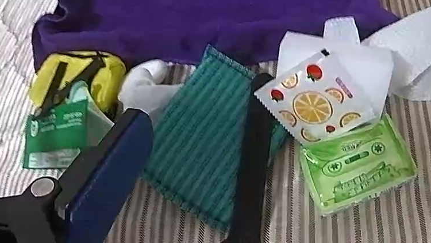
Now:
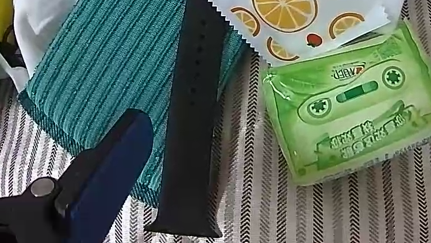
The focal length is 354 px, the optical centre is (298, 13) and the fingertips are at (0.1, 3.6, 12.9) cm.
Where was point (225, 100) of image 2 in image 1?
[274, 166]
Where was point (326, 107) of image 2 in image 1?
[338, 167]
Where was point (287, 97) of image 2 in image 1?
[315, 162]
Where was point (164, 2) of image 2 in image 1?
[235, 103]
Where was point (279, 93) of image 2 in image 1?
[310, 160]
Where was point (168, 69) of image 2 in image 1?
[237, 146]
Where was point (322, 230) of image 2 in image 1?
out of view
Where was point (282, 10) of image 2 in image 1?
[311, 111]
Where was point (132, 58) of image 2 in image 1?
[214, 138]
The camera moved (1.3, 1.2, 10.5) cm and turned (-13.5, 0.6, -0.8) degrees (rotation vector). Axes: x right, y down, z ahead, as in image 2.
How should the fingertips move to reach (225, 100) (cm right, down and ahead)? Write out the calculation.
In image 1: (274, 166)
Lens distortion: significant, but it mostly cancels in the depth
Without the rotation = (274, 166) rotated by (13.5, -0.6, 0.8) degrees = (271, 74)
Parallax in x = 271 - 225 = 46 px
Pixels from centre = 271 - 298 = -27 px
Depth = (focal length * move right - pixels from centre * move ahead) / parallax = (354 * 1.3 - (-27) * 10.5) / 46 = (460.2 - (-283.5)) / 46 = 743.7 / 46 = 16.2 cm
Right of the camera: about -3.5 cm
Down from the camera: about 4.1 cm
Offset = (right, down, depth) - fingertips = (-3.5, 4.1, 16.2) - (0.1, 3.6, 12.9) = (-3.6, 0.5, 3.3) cm
Between the fingers? no
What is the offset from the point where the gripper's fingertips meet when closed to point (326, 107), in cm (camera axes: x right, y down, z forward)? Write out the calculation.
In image 1: (338, 167)
Lens distortion: too large to triangulate
Estimated depth: about 13.7 cm
Right of the camera = (x - centre x) * depth / focal length = (326 - 298) * 13.7 / 354 = 1.1 cm
Down from the camera = (y - centre y) * depth / focal length = (107 - 13) * 13.7 / 354 = 3.6 cm
Offset = (right, down, depth) - fingertips = (1.1, 3.6, 13.7) - (0.1, 3.6, 12.9) = (1.0, 0.0, 0.8) cm
Between the fingers? maybe
